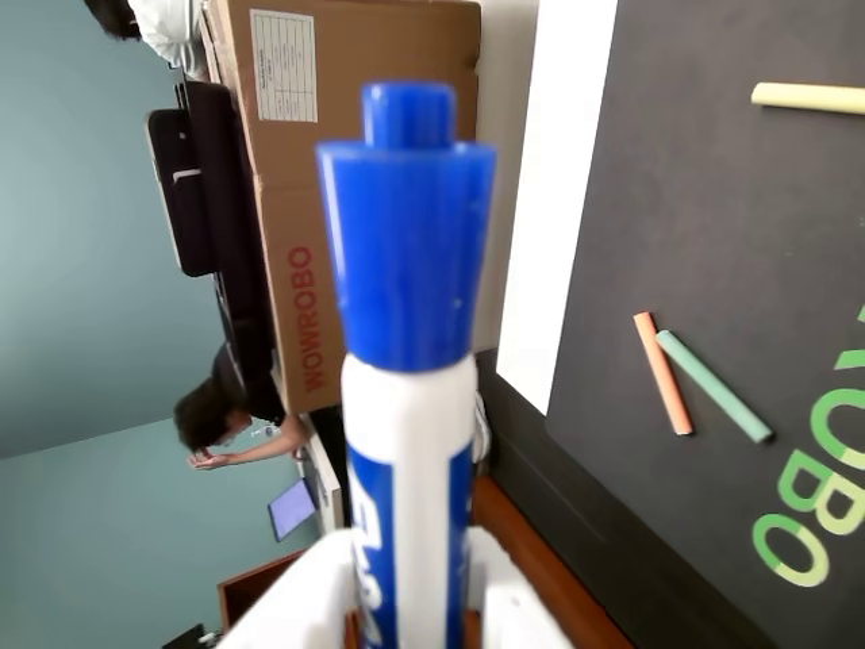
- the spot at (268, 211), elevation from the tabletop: 7.5 inches
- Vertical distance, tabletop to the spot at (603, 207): 0.0 inches
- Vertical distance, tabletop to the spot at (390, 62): 2.9 inches
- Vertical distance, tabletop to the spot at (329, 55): 5.0 inches
